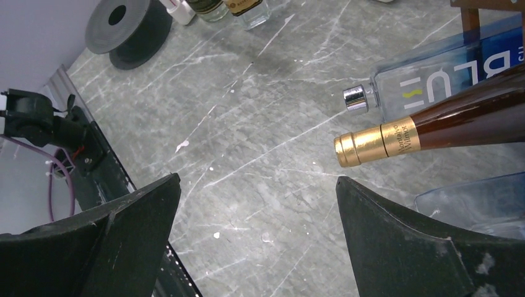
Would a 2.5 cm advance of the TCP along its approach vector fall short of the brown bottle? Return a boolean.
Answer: true
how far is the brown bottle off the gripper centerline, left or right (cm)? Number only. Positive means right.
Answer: 15.3
